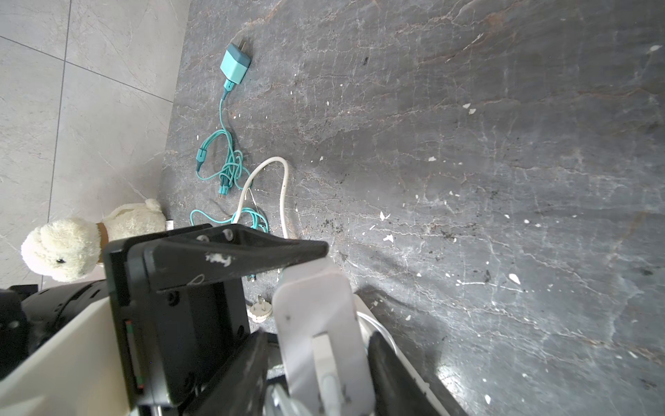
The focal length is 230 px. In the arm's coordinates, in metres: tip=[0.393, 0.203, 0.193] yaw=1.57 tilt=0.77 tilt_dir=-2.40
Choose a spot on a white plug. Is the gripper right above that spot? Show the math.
White plug: at (316, 316)
Going straight down, the gripper lands at: (415, 273)
Error right in the image ≈ 0.007 m (measured in the arm's xy plane; from this camera angle, the point appears left of the landing spot)
Error up in the image ≈ 0.015 m (measured in the arm's xy plane; from this camera angle, the point appears below the landing spot)
Image right, in the arm's axes = (cos(yaw), sin(yaw)) = (cos(1.57), sin(1.57)) = (0.001, 1.000)
Image up, in the arm's axes = (-sin(yaw), cos(yaw)) = (-1.000, 0.001)
Move = error right · image right + error up · image up = 0.007 · (0.001, 1.000) + 0.015 · (-1.000, 0.001) = (-0.015, 0.007) m
Goal = tip + move = (0.393, 0.203) + (-0.015, 0.007) = (0.378, 0.210) m
Length of the move = √((-0.015)² + 0.007²) = 0.017 m
Lined up (within 0.02 m)? 0.017 < 0.02, so yes
